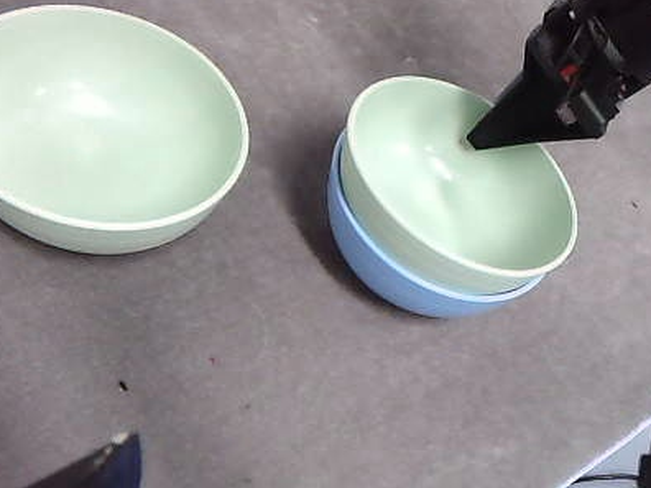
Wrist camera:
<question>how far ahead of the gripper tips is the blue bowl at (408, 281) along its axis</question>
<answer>24.0 cm</answer>
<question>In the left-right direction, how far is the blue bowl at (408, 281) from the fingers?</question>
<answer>Right 0.7 cm</answer>
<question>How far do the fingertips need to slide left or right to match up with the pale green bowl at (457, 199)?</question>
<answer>Right 4.0 cm</answer>
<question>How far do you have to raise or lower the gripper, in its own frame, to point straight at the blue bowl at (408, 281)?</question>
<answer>Down 4.8 cm</answer>
